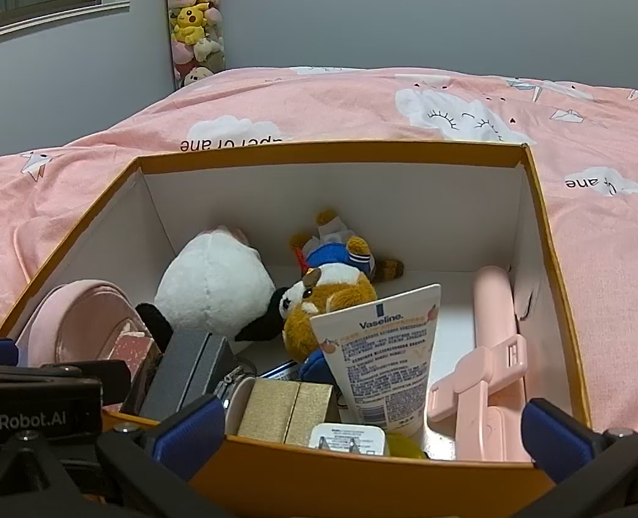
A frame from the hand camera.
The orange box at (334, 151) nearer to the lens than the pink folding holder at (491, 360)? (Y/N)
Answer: N
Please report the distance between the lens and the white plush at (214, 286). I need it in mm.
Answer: Approximately 213 millimetres
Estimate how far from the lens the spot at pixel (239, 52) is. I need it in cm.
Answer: Approximately 203.8 centimetres
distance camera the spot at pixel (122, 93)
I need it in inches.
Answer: Approximately 70.2 inches
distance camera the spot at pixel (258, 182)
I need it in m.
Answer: Approximately 0.323 metres
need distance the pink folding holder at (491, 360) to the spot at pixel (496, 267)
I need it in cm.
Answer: Approximately 9.7 centimetres
